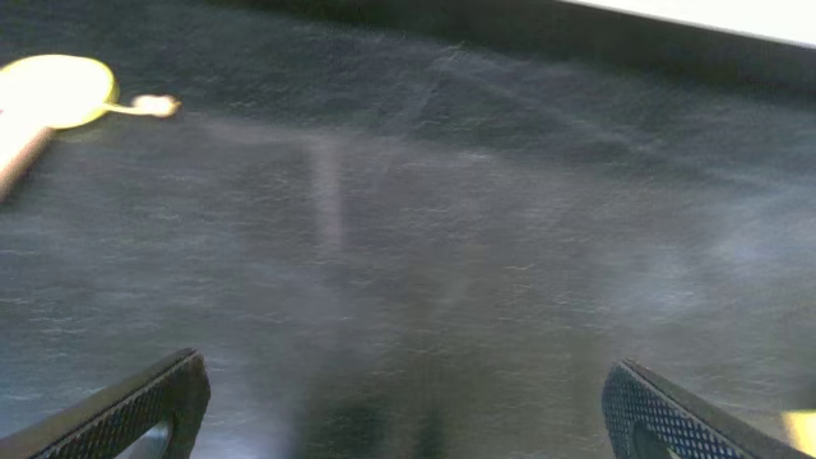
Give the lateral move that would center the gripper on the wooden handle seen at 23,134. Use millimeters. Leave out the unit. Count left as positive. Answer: 213
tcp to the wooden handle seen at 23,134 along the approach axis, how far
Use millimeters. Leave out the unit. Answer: 149
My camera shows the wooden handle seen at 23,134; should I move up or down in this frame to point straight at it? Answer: up
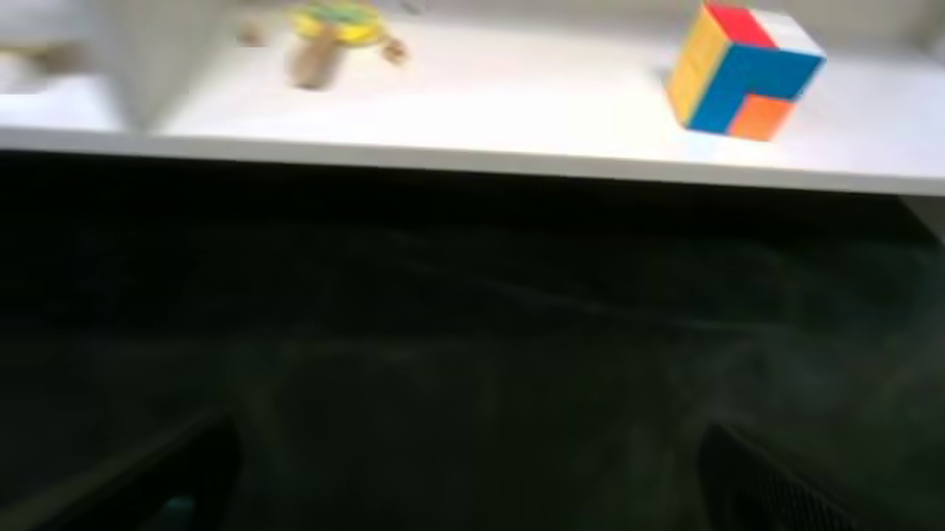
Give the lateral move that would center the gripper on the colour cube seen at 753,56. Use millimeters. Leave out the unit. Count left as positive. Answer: -128
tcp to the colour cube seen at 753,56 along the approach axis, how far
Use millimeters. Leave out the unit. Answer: 173
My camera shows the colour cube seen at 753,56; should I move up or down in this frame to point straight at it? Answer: up
